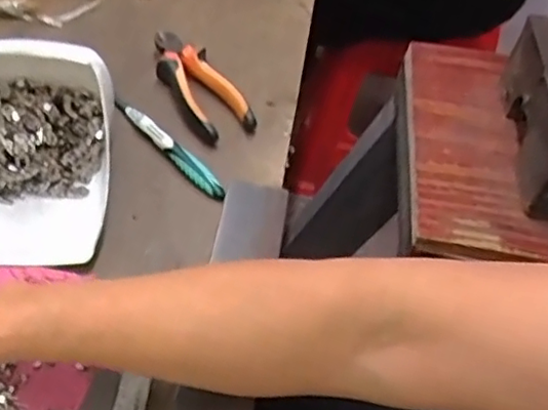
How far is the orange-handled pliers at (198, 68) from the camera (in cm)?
60.1
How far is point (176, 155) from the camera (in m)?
0.55
